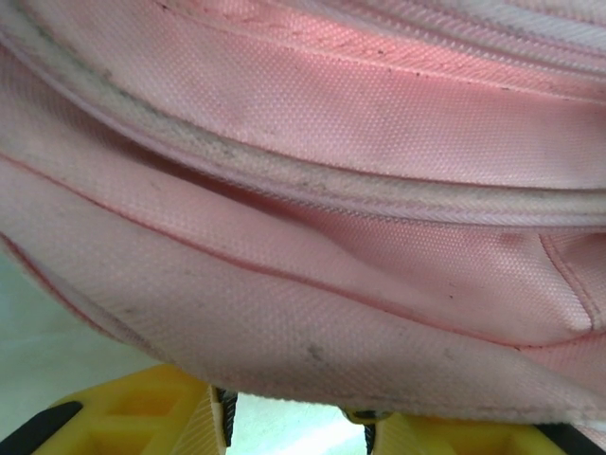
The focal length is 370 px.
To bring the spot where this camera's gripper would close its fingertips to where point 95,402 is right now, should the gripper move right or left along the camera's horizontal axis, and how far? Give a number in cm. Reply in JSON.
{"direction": "left", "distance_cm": 3.6}

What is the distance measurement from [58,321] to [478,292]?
4.19 inches

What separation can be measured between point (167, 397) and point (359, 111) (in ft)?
0.213

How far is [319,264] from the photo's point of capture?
0.217ft

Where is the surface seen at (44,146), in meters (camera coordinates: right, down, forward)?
(-0.042, -0.014, 0.061)

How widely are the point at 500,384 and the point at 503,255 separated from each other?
2.9 centimetres

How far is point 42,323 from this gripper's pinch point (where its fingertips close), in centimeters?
7.1

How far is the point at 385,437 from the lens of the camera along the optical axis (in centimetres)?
7.2

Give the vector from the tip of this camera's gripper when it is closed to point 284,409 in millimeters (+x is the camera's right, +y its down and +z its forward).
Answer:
(-5, 24, 26)

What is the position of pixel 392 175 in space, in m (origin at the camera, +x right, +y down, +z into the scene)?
(0.017, -0.010, 0.067)

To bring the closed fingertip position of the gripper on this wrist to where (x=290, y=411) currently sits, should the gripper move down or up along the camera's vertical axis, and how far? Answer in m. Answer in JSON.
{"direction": "down", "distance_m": 0.025}

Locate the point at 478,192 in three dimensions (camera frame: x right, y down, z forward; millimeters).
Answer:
(35, -7, 70)

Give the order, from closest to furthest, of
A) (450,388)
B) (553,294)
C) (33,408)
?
(450,388) → (553,294) → (33,408)

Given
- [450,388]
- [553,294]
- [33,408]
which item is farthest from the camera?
[33,408]

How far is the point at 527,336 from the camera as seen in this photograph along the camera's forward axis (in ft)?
0.252

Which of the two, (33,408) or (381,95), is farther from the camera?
(33,408)

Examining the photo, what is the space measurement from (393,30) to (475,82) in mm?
21

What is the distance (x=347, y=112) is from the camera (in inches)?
2.60

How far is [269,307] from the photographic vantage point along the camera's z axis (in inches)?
2.38

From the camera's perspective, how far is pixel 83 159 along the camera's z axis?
0.062 metres

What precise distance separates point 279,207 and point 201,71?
0.087 feet

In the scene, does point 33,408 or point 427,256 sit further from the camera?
point 33,408

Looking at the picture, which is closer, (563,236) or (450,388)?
(450,388)

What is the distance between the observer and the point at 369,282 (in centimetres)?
6.9

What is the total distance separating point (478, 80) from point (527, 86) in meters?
0.011

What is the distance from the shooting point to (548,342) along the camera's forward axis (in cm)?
7.8

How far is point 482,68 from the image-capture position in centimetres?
7.1
